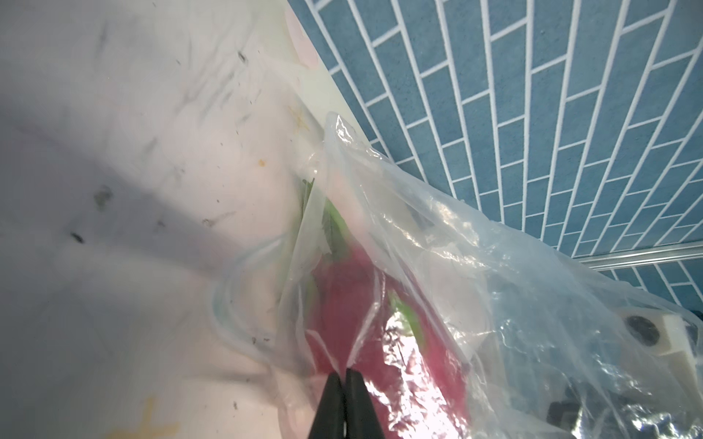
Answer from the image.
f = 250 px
The depth of the surface at [348, 32] is 11 inches.
By my estimate, the surface at [103, 349] is 3 inches from the camera.
Looking through the camera, the surface at [242, 333] is about 5 inches away.
The direct distance between the surface at [419, 140] and the surface at [242, 333] works out to 15 inches.
From the viewpoint of this photo, the surface at [75, 378] is 3 inches away.
Ranking the surface at [419, 140] and the surface at [278, 145] by depth, the farther comes out as the surface at [419, 140].
The z-distance from the camera to the surface at [130, 368] is 4 inches.
Measured point to point, the surface at [278, 145] and the surface at [75, 378] are 6 inches apart.
